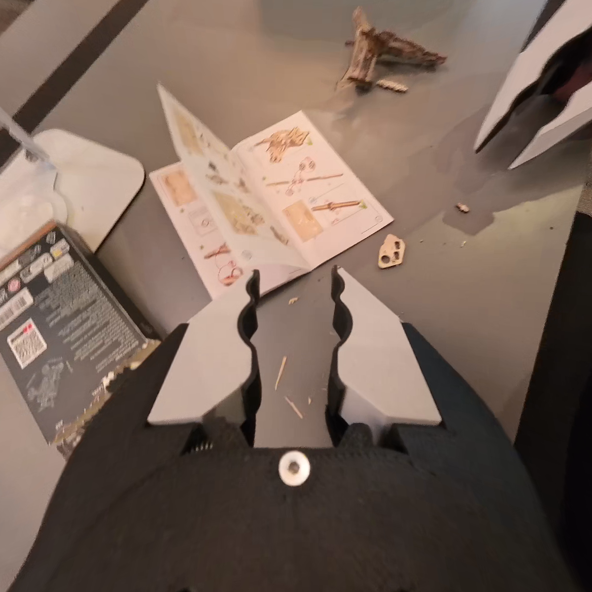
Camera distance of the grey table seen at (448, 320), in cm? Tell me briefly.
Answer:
That's 20.0 centimetres.
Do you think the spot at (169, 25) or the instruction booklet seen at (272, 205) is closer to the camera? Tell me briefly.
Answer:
It looks like the instruction booklet seen at (272, 205) is nearer.
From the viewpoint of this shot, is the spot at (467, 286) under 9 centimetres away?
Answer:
no
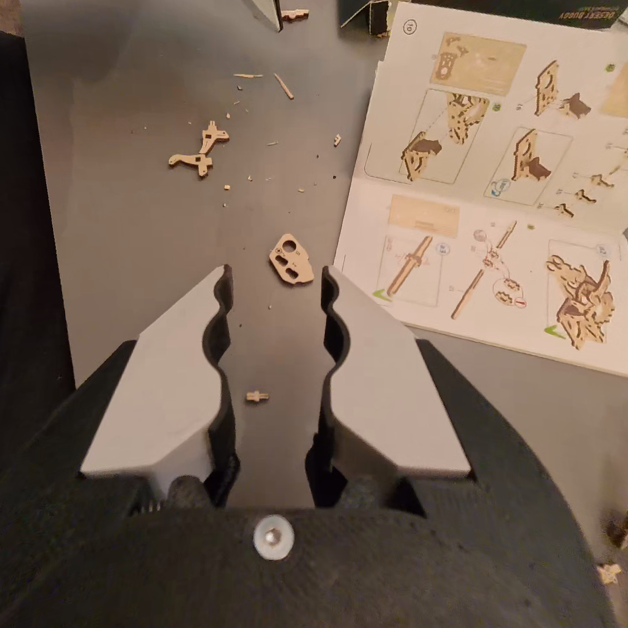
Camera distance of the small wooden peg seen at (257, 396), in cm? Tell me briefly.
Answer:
That's 16.8 centimetres.
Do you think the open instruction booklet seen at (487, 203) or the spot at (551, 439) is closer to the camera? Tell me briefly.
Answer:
It looks like the spot at (551, 439) is nearer.
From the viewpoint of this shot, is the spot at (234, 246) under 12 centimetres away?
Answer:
no
